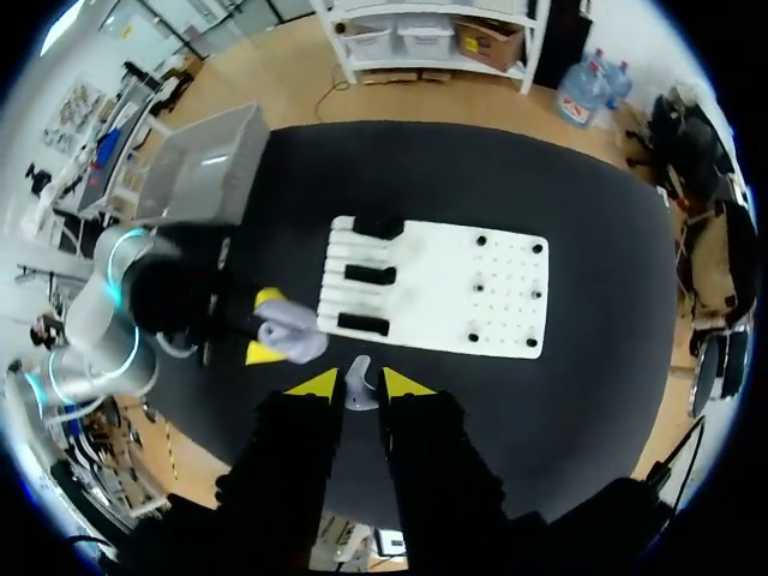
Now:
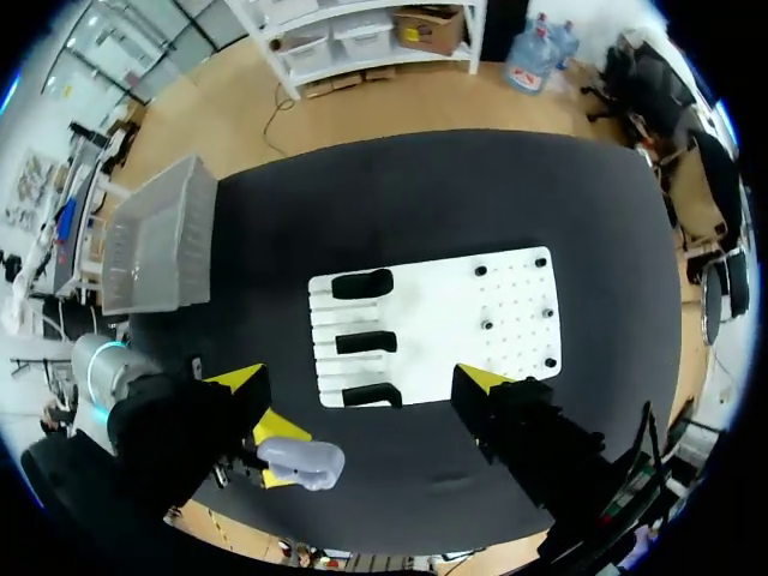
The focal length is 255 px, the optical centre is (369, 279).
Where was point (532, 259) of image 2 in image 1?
[530, 245]
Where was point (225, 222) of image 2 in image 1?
[270, 163]
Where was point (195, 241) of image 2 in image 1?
[240, 173]
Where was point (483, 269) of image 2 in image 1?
[483, 239]
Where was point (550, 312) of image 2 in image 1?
[538, 294]
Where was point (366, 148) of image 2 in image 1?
[406, 126]
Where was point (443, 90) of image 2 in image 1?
[493, 104]
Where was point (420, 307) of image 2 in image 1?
[423, 259]
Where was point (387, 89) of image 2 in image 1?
[440, 91]
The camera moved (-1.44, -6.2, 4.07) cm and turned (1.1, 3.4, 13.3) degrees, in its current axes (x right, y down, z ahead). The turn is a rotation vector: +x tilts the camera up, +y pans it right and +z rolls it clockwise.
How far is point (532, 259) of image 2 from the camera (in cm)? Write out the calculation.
Same point in image 1: (530, 245)
Lens distortion: too large to triangulate
Depth ≈ 25.2 cm
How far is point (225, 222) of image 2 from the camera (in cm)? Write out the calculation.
Same point in image 1: (270, 163)
Lens distortion: too large to triangulate
Depth ≈ 34.8 cm
